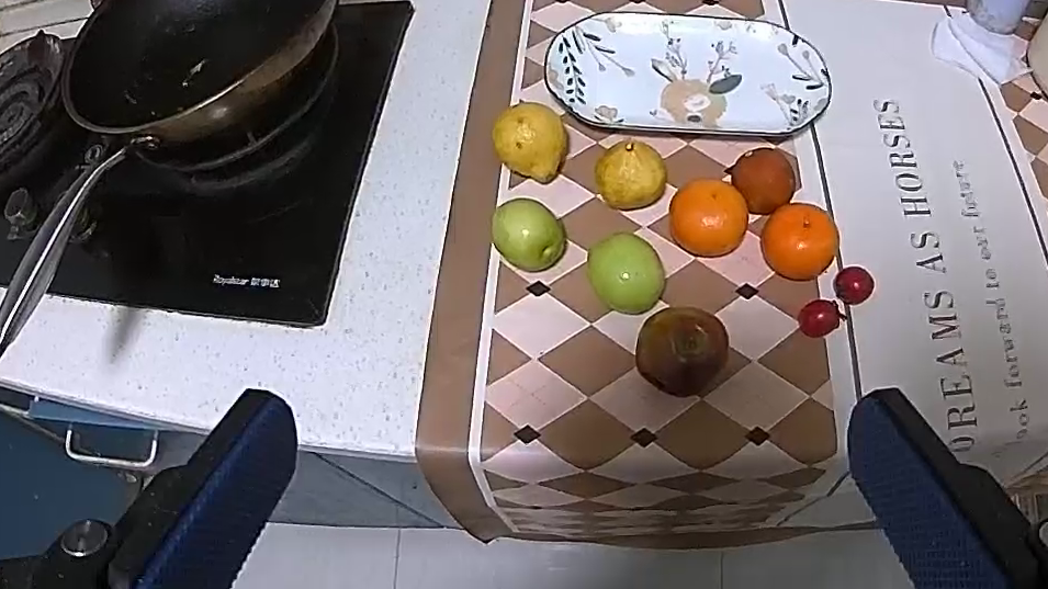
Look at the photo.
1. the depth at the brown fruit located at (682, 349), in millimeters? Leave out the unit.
442
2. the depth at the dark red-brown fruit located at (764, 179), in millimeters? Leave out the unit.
527
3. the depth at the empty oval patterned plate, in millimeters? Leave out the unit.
638
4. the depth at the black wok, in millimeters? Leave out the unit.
642
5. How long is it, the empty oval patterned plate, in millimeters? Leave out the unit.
283
